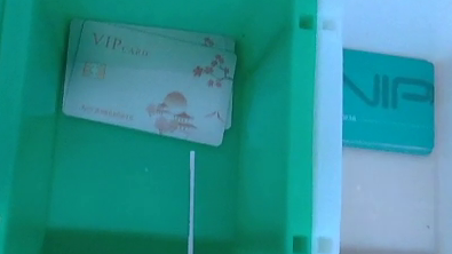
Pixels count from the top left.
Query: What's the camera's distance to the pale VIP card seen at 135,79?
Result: about 24.1 cm
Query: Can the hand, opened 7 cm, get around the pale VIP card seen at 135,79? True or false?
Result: true
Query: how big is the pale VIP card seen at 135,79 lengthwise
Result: about 8.9 cm
